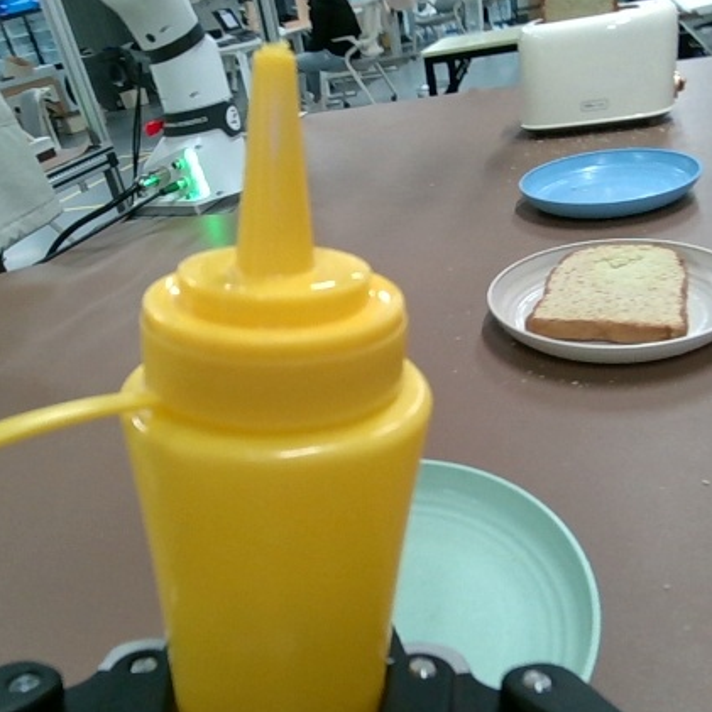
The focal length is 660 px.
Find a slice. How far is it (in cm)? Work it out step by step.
Pixel: (611, 291)
Edges: (545, 293), (685, 293)
Size in pixels = 685 − 545 = 140 px
Actual size ≈ 10.5 cm
Depth = focal length × actual size / size in pixels = 660 × 10.5 / 140 = 49.5 cm
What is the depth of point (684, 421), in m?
0.411
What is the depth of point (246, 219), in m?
0.082
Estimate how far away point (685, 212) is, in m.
0.694
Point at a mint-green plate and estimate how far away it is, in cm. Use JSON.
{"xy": [498, 587], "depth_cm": 32.4}
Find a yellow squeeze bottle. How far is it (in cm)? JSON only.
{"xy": [276, 443], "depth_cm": 7.8}
